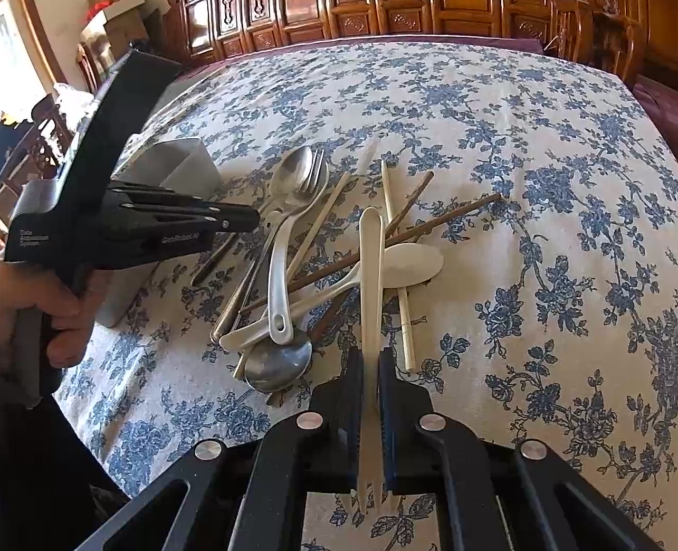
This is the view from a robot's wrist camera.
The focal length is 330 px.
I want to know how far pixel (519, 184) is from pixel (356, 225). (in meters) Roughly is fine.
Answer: 0.14 meters
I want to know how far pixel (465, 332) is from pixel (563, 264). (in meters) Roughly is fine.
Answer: 0.09 meters
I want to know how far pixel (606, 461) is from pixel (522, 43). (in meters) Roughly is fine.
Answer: 1.21 meters
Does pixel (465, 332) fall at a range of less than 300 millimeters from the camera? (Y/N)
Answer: Y
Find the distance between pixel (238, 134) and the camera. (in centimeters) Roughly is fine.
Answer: 41 centimeters
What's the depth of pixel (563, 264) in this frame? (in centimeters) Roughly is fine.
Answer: 18 centimeters
